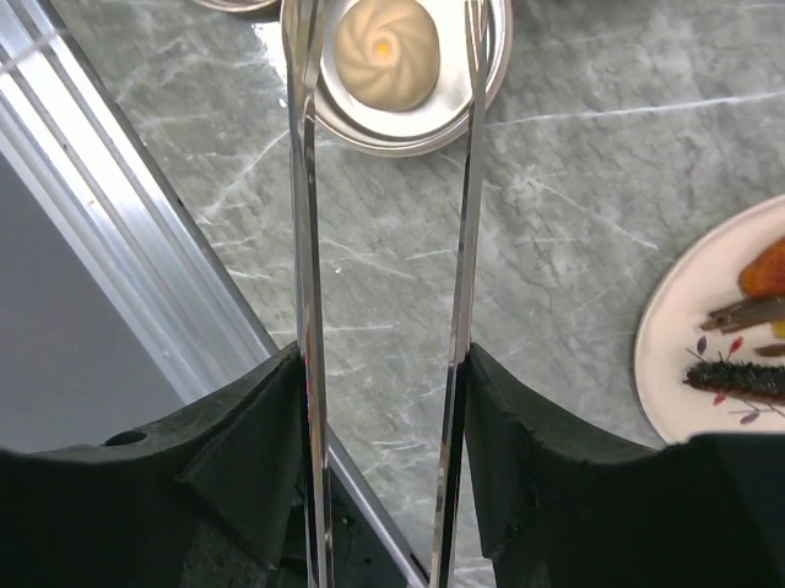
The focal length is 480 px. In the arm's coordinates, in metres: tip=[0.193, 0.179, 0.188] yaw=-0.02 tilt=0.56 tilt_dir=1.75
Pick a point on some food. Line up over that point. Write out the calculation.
Food: pixel (388, 64)
Going straight down, the gripper lands at: (430, 231)
Gap right in the image ≈ -0.019 m
Gap up in the image ≈ 0.096 m
Image right, in the arm's axes = (cos(yaw), sin(yaw)) = (cos(-0.02), sin(-0.02)) = (1.000, -0.020)
Image up, in the arm's axes = (-sin(yaw), cos(yaw)) = (0.020, 1.000)
Move = gap right * image right + gap up * image up = -0.019 * (1.000, -0.020) + 0.096 * (0.020, 1.000) = (-0.017, 0.096) m
Target = tip + move = (0.193, 0.179) + (-0.017, 0.096) = (0.176, 0.275) m
Distance to move = sqrt((-0.017)^2 + 0.096^2) = 0.097 m
Lined up already (within 0.02 m)? 0.097 >= 0.02, so no
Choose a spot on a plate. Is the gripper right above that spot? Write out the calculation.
Plate: pixel (702, 282)
Going straight down, the gripper lands at: (430, 231)
Gap right in the image ≈ 0.171 m
Gap up in the image ≈ -0.027 m
Image right, in the arm's axes = (cos(yaw), sin(yaw)) = (cos(-0.02), sin(-0.02)) = (1.000, -0.020)
Image up, in the arm's axes = (-sin(yaw), cos(yaw)) = (0.020, 1.000)
Move = gap right * image right + gap up * image up = 0.171 * (1.000, -0.020) + (-0.027) * (0.020, 1.000) = (0.170, -0.030) m
Target = tip + move = (0.193, 0.179) + (0.170, -0.030) = (0.363, 0.149) m
Distance to move = sqrt(0.170^2 + (-0.030)^2) = 0.173 m
Lined up (within 0.02 m)? 0.173 >= 0.02, so no
